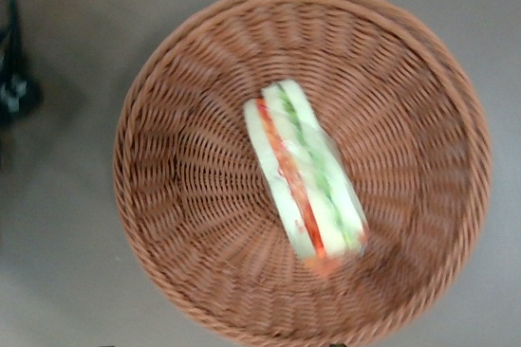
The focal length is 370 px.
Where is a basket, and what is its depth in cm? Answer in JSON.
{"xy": [181, 210], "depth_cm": 34.3}
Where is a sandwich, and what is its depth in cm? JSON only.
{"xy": [304, 173], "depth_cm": 23.8}
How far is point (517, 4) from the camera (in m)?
0.291
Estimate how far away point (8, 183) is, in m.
0.367
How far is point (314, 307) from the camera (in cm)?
34.1
